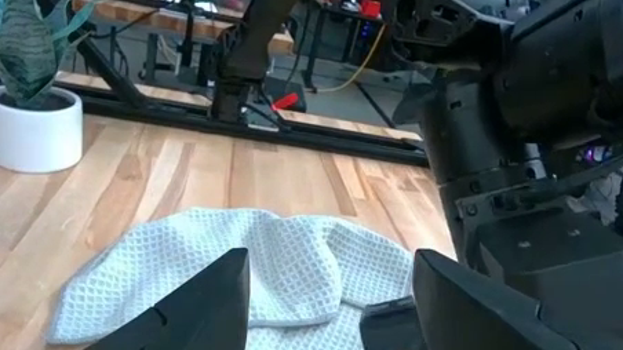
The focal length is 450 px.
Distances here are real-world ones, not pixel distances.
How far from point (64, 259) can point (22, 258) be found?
0.033 m

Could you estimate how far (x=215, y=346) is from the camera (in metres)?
0.073

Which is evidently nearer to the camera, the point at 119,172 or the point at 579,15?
the point at 579,15

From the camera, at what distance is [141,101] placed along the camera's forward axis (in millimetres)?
702

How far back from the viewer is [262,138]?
0.737 metres

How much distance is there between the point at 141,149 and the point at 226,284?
57.6cm

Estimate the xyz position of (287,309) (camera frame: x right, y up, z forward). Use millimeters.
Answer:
(-21, -118, 392)

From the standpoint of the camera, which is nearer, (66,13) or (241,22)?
(66,13)

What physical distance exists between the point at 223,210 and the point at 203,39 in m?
1.315

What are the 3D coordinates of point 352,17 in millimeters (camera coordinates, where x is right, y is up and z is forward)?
(376, 1468, 4263)

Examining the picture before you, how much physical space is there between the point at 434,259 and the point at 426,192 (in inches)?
24.76

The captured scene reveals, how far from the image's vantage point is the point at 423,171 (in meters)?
0.785

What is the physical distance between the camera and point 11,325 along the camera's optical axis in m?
0.316

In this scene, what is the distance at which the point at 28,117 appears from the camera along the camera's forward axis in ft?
1.555

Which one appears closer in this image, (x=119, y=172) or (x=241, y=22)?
(x=119, y=172)

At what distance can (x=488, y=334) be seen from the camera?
0.074m

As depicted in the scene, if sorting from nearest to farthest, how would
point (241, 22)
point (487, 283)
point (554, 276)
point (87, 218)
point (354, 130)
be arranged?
point (487, 283)
point (554, 276)
point (87, 218)
point (241, 22)
point (354, 130)

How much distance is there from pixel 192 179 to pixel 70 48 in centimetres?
20.1

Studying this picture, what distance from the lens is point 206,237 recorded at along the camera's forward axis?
0.437 metres

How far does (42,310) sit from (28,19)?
27.9 centimetres

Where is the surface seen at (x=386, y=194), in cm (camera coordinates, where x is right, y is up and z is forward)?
(11.1, -3.0, 67.0)

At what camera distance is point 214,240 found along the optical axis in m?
0.437

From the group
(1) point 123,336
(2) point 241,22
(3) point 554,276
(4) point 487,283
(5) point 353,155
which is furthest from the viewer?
(5) point 353,155
